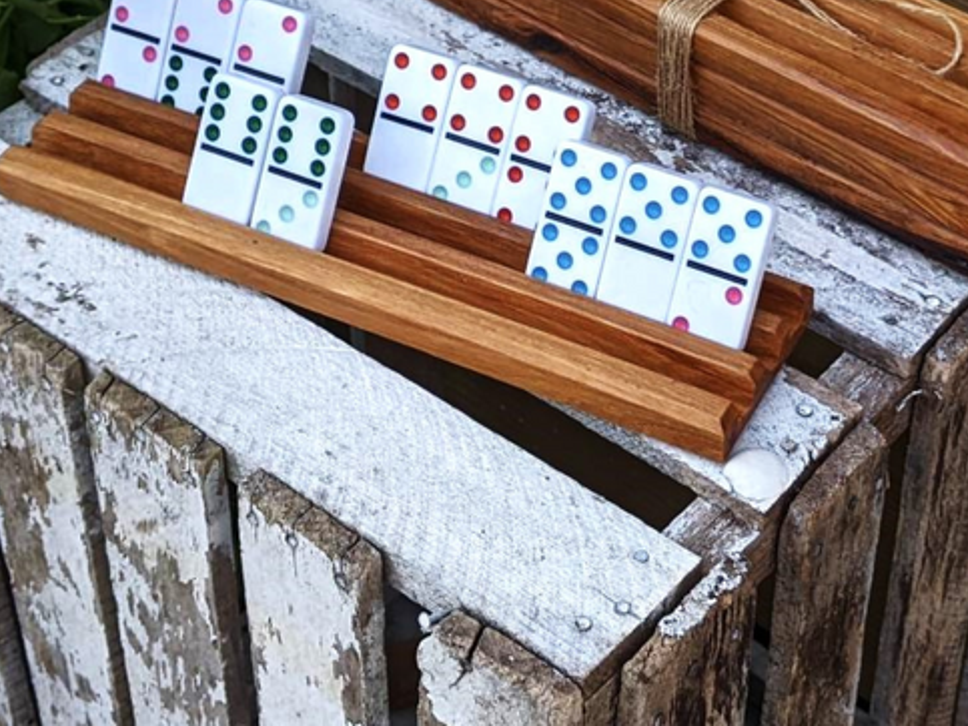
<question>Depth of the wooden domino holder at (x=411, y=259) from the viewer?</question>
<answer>936 mm</answer>
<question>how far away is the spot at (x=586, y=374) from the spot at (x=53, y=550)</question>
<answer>216 mm</answer>
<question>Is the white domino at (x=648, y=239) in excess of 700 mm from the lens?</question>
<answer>yes</answer>
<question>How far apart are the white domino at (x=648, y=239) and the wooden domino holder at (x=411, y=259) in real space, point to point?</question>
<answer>81 mm</answer>
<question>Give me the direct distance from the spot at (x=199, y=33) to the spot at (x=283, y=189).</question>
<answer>89 mm</answer>
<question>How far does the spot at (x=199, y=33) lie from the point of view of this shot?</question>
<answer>1008 mm</answer>
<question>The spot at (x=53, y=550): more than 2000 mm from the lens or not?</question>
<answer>no</answer>
